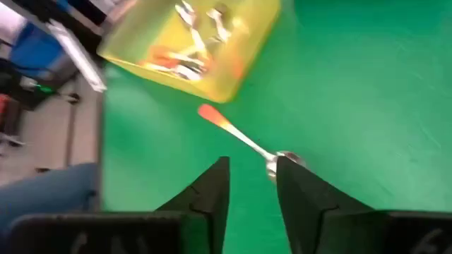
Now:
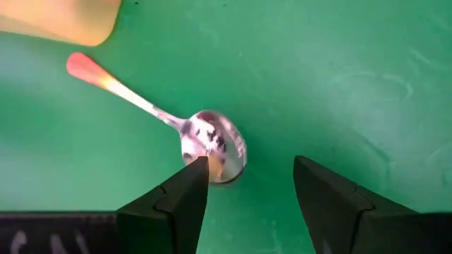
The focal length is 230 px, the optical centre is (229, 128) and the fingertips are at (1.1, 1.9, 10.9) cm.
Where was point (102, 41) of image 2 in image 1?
[226, 101]
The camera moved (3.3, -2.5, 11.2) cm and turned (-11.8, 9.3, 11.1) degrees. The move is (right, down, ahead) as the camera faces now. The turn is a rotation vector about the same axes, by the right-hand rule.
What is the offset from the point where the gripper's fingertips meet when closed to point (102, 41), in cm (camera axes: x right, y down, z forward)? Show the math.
Same point in image 1: (226, 101)
Lens distortion: small
Corrected for the turn = (226, 101) rotated by (11.8, -9.3, -11.1) degrees = (177, 55)
Parallax in x = 177 - 102 = 75 px
Pixels from centre = 177 - 229 = -52 px
Depth = (focal length * move right - pixels from centre * move ahead) / parallax = (230 * 3.3 - (-52) * 11.2) / 75 = (759 - (-582.4)) / 75 = 1341.4 / 75 = 17.9 cm
Right of the camera = (x - centre x) * depth / focal length = (102 - 229) * 17.9 / 230 = -9.9 cm
Down from the camera = (y - centre y) * depth / focal length = (41 - 128) * 17.9 / 230 = -6.8 cm
From the fingertips = (right, down, depth) - fingertips = (-9.9, -6.8, 17.9) - (1.1, 1.9, 10.9) = (-11.0, -8.7, 7.0) cm
Between the fingers? no
